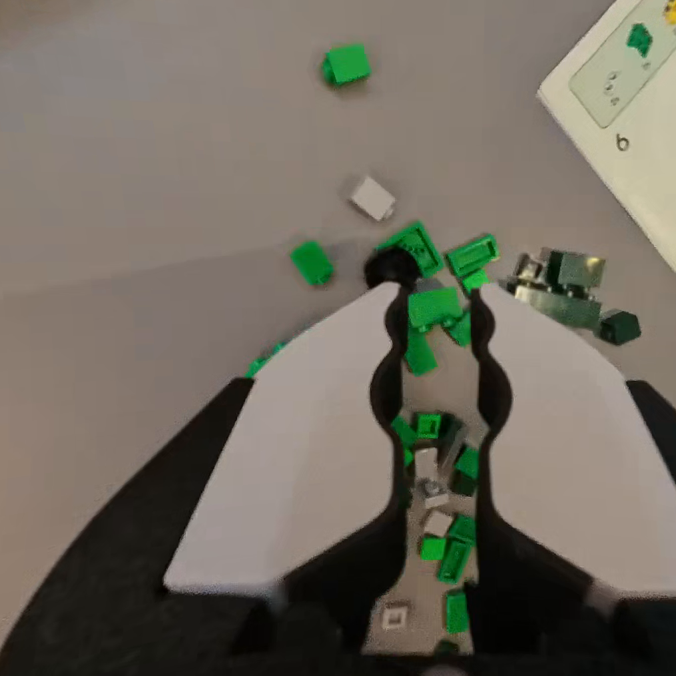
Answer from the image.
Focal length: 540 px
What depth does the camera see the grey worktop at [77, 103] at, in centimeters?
14.4
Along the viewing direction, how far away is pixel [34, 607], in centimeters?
6.9
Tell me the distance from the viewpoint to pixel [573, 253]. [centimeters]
16.0
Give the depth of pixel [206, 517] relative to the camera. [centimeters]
7.6
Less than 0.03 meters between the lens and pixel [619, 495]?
No.
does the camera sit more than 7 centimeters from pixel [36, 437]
Yes.
